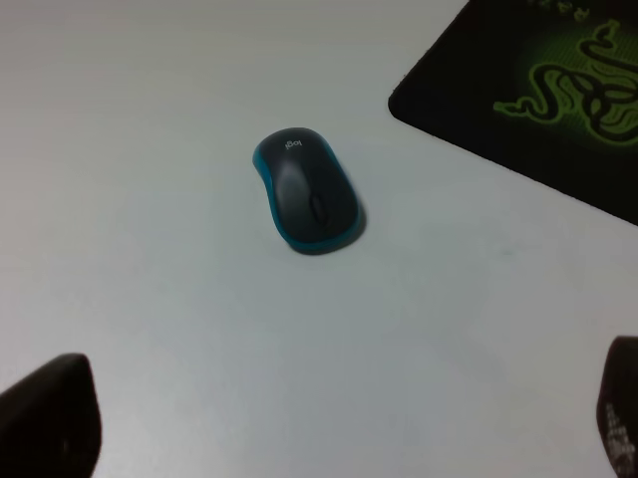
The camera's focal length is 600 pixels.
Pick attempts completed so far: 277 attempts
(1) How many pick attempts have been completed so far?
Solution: 277 attempts
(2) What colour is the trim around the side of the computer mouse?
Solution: Teal blue
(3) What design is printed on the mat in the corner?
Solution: It has a logo of intertwined snakes in green.
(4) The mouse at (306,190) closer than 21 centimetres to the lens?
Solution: no
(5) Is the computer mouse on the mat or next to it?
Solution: Next to the mat
